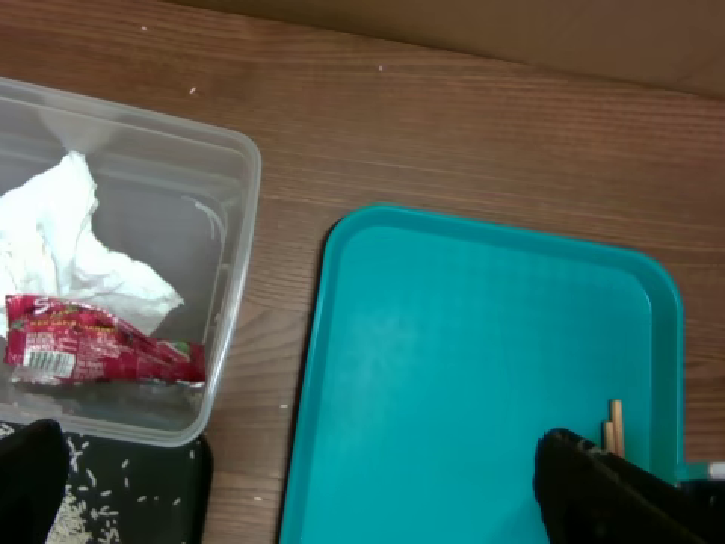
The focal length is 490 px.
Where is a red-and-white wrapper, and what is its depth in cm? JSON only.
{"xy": [71, 345], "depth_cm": 32.7}
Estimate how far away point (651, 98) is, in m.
0.458
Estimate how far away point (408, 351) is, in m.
0.384
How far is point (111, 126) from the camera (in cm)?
30.5
